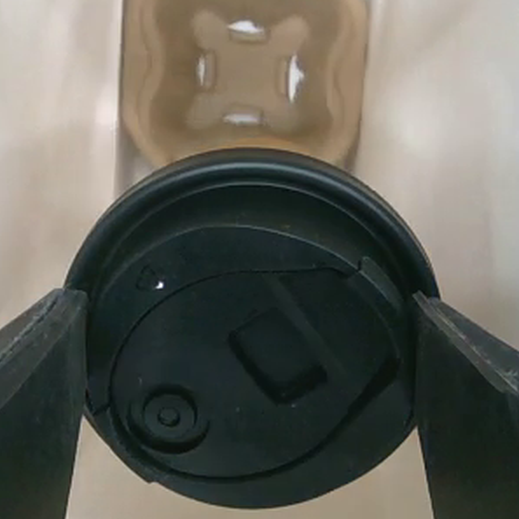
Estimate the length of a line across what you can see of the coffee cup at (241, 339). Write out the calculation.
Actual span ≈ 8.0 cm
Opposite edges: (212, 501), (276, 152)
Span in the image = sqrt((276 - 212)^2 + (501 - 152)^2) = 355 px
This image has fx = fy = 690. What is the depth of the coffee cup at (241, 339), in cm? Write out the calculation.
Distance = focal length * actual span / span in the image = 690 * 8.0 / 355 = 15.5 cm
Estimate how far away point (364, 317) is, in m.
0.139
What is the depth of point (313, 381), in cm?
14.5
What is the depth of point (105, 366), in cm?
14.3
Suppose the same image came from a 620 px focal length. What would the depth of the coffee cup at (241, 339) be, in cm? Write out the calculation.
Distance = focal length * actual span / span in the image = 620 * 8.0 / 355 = 14.0 cm
